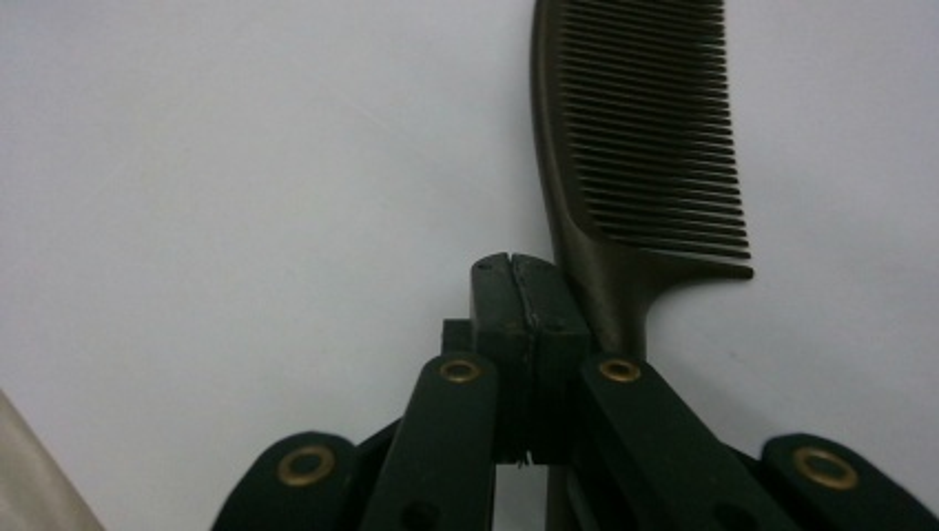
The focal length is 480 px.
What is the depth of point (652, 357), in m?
0.107
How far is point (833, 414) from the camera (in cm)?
9.9
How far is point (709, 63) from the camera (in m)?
0.111
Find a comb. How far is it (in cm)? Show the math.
Position in the image: (634, 140)
Opposite edges: (543, 184), (734, 163)
Span in pixels = sqrt((734 - 543)^2 + (184 - 163)^2) = 192 px
Real span: about 4.2 cm
Depth = focal length * real span / span in pixels = 480 * 4.2 / 192 = 10.5 cm
